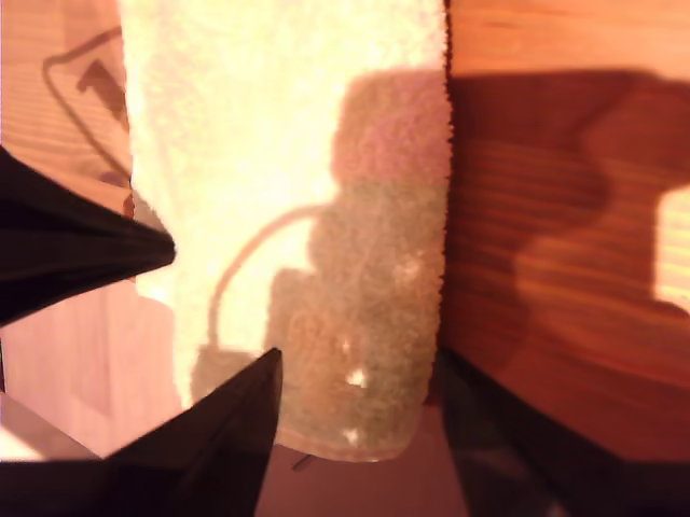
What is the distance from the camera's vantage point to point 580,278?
0.423ft

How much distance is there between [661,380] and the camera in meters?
0.123

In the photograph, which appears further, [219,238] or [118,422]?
[118,422]

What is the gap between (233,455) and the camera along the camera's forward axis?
93mm

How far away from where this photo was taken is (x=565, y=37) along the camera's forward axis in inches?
4.75

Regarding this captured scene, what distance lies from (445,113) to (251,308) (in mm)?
94

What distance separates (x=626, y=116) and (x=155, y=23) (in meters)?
0.155

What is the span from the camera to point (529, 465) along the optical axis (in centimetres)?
8.0

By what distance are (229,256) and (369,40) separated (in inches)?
3.44

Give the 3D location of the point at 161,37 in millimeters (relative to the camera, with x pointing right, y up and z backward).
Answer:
(-67, 79, -175)

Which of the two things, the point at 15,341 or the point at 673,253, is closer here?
the point at 673,253

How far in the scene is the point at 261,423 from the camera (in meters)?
0.110

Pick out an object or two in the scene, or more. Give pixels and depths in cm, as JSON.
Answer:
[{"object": "towel", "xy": [292, 162], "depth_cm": 15.3}]

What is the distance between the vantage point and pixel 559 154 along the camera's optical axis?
12.6 cm

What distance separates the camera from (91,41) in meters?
0.212

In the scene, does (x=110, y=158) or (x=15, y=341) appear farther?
(x=15, y=341)

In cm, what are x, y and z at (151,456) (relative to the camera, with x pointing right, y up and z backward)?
(-3.2, -3.2, -7.9)

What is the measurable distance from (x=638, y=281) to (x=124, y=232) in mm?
169
